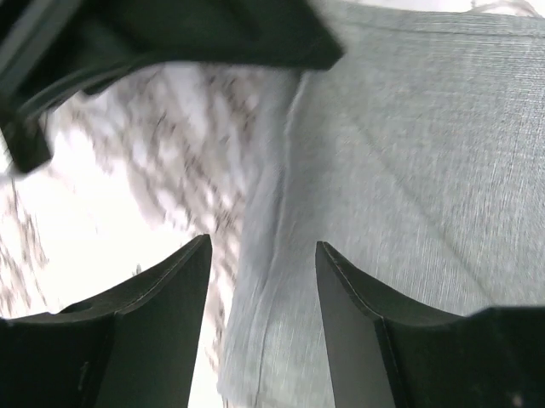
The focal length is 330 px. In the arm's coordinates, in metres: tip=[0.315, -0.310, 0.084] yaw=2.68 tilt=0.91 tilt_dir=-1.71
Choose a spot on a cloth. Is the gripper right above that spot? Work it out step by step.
Cloth: pixel (400, 156)
Going straight down, the gripper lands at: (302, 236)
Offset right in the picture ~ 0.057 m
Offset up in the picture ~ 0.046 m
Picture right, in the arm's axes = (cos(yaw), sin(yaw)) = (cos(2.68), sin(2.68)) = (-0.895, 0.445)
Picture up, in the arm's axes = (-sin(yaw), cos(yaw)) = (-0.445, -0.895)
Move = offset right * picture right + offset up * picture up = 0.057 * (-0.895, 0.445) + 0.046 * (-0.445, -0.895) = (-0.071, -0.016) m
Target = tip + move = (0.315, -0.310) + (-0.071, -0.016) = (0.244, -0.326) m
Distance to move = sqrt((-0.071)**2 + (-0.016)**2) = 0.073 m
Lined up (within 0.02 m)? 0.073 >= 0.02, so no
